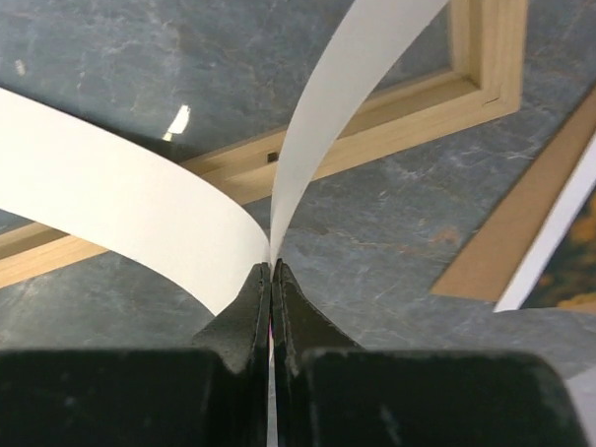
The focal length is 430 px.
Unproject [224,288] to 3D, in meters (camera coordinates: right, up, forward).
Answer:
(-0.033, -0.029, 0.186)

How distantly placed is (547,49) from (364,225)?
107mm

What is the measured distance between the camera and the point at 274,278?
0.416 feet

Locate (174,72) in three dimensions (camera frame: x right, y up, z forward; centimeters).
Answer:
(-4.5, 5.5, 15.4)

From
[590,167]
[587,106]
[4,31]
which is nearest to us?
[4,31]

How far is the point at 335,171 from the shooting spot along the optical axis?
0.177 metres

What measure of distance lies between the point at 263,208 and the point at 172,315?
99 millimetres

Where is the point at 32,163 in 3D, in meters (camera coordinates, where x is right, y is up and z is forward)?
(-0.103, 0.023, 0.159)

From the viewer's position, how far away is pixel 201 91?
6.30 inches

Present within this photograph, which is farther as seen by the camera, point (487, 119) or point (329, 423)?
point (487, 119)

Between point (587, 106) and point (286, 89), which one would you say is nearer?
point (286, 89)

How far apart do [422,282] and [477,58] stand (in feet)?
0.460

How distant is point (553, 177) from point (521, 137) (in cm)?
3.4

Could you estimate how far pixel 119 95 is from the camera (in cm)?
15.6

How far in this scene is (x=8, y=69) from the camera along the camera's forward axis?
0.143 m

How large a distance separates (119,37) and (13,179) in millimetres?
72

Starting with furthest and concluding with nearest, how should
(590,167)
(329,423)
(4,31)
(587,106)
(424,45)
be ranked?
(590,167) > (587,106) > (424,45) > (4,31) > (329,423)

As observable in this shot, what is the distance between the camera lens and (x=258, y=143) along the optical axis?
0.176 m

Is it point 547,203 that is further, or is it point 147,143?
point 547,203

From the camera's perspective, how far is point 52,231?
184 millimetres

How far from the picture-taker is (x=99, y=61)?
14.7 cm

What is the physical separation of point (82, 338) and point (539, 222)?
270mm

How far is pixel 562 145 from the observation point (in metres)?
0.205
